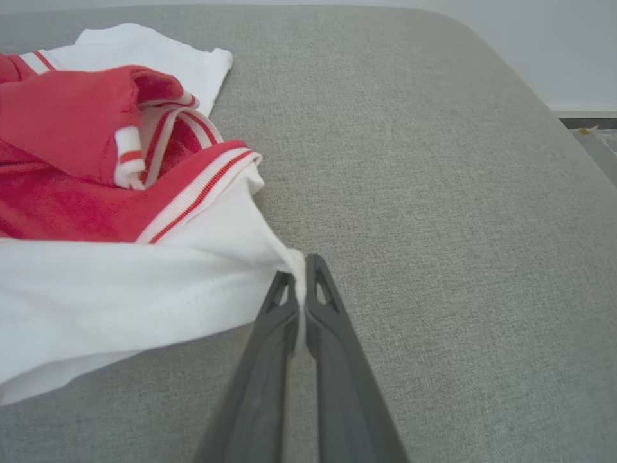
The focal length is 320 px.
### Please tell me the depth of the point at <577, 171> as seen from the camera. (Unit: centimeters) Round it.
It's 24 centimeters away.

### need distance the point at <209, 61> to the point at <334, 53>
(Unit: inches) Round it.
approx 4 inches

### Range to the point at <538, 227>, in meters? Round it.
0.20 meters from the camera.

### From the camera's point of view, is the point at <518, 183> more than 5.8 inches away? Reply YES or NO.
YES.

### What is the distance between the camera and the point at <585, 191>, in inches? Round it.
It's about 9 inches away.

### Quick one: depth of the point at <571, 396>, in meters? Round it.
Its depth is about 0.15 meters.

